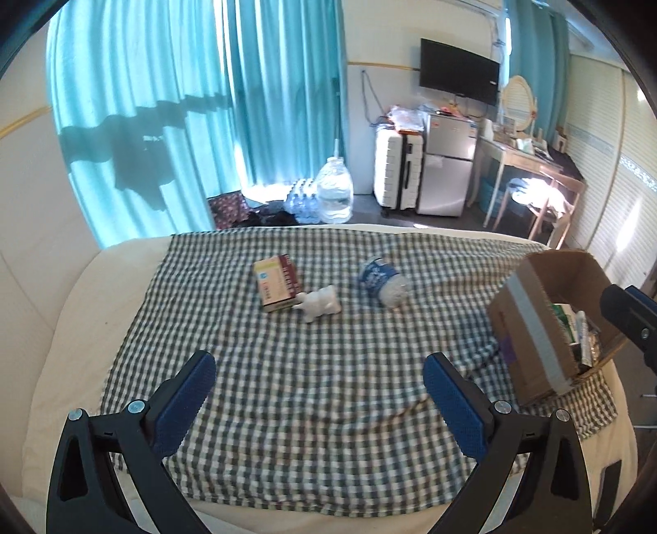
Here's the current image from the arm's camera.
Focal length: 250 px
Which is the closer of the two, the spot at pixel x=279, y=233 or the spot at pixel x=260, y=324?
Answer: spot at pixel x=260, y=324
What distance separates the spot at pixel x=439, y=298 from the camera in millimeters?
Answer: 454
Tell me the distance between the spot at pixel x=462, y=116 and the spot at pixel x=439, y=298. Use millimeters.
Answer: 1754
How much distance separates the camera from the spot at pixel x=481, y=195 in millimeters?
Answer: 1814
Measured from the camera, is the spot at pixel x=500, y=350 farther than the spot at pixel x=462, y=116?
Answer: no
